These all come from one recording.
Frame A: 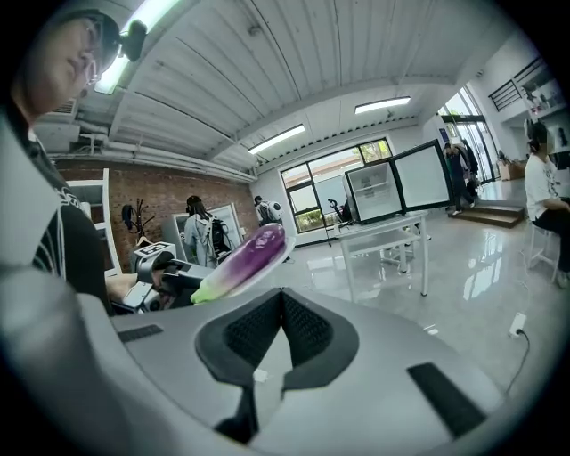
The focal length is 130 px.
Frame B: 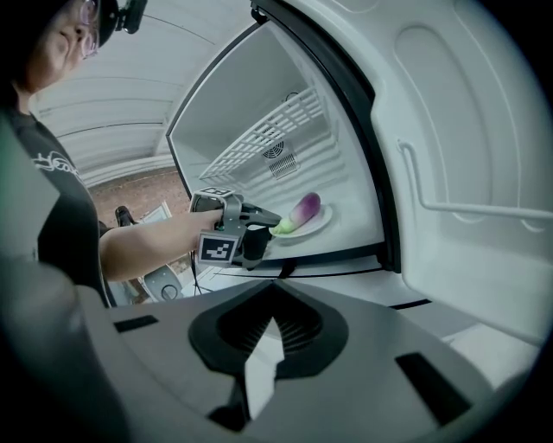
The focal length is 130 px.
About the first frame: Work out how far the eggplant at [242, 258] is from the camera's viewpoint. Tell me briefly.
0.17 m.

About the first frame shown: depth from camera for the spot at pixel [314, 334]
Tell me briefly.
The camera is 0.06 m from the spot at pixel [314, 334].

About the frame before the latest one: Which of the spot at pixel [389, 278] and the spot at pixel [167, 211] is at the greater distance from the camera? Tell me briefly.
The spot at pixel [167, 211] is farther.

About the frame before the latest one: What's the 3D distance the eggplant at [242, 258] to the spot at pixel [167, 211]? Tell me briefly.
Around 2.55 m, point to point.

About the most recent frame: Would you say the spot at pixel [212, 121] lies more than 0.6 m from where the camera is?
Nope.

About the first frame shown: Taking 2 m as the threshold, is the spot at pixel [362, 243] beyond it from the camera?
Nope.

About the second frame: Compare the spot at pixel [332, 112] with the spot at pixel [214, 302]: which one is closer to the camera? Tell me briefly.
That would be the spot at pixel [214, 302].

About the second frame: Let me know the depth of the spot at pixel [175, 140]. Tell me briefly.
Around 0.29 m.

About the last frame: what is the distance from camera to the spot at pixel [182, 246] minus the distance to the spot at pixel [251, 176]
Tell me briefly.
Just about -0.29 m.

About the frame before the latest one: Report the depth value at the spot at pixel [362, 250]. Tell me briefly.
It's about 1.06 m away.

